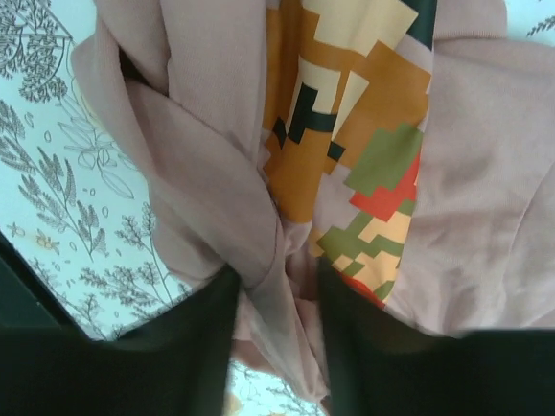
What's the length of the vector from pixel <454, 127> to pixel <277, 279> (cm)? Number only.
9.9

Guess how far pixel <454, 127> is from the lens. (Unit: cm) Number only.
15.9

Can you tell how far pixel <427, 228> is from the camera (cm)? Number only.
18.3

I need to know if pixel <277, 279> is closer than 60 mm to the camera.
no

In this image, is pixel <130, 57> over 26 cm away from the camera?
no

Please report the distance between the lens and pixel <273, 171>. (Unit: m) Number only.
0.147

